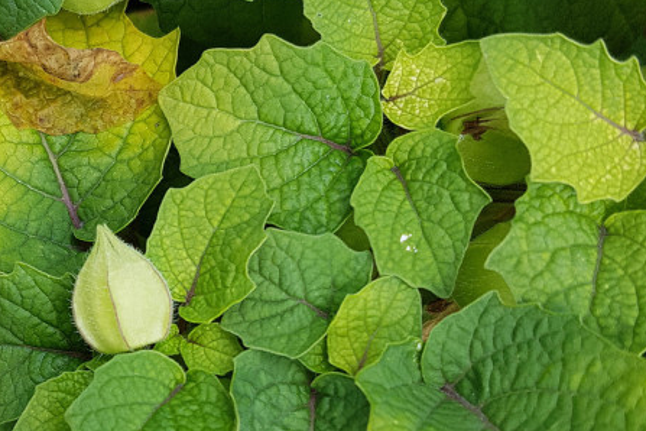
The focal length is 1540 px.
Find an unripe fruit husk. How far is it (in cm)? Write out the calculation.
Location: (120, 298)
Edges: (100, 226), (135, 349)
Size in pixels = √((135 - 100)² + (349 - 226)²) = 128 px
Actual size ≈ 2.9 cm
Distance from the camera = focal length × actual size / size in pixels = 1540 × 2.9 / 128 = 34.9 cm
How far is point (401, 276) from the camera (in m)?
0.359
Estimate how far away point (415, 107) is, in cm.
37.4
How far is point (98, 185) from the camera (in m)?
0.395
